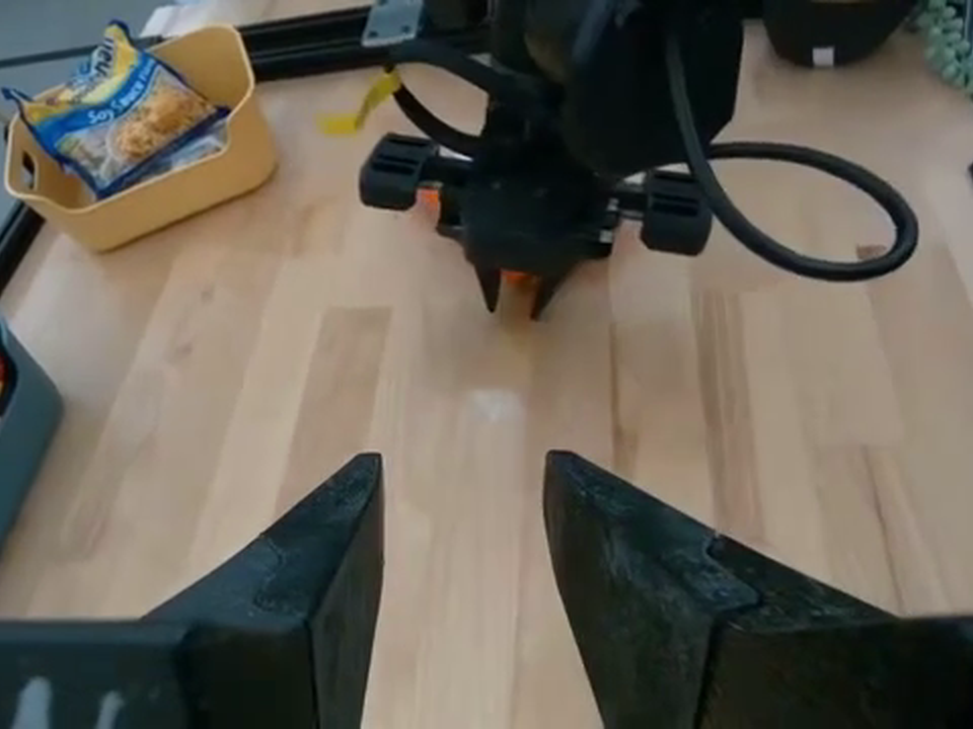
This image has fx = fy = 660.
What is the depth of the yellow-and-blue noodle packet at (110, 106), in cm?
51.8
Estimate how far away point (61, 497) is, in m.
0.419
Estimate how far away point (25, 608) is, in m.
0.380
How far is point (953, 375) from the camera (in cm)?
33.0
